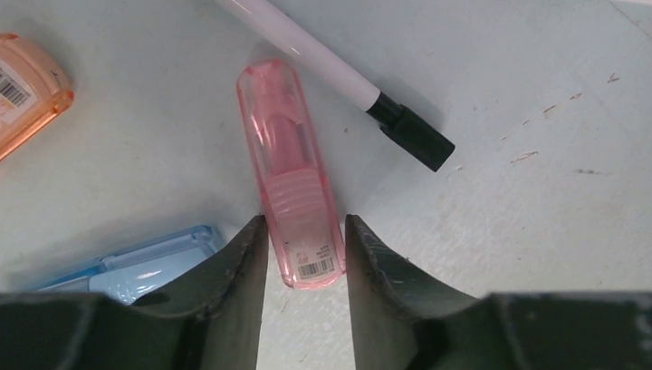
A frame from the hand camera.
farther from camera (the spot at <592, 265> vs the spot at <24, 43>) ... The spot at <592, 265>.
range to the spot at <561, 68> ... 15 centimetres.
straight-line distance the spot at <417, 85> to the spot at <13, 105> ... 13 centimetres.
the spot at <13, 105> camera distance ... 11 centimetres.
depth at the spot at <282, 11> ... 12 centimetres.
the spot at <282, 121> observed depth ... 13 centimetres.
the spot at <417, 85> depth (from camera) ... 14 centimetres.
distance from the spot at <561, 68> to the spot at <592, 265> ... 10 centimetres.
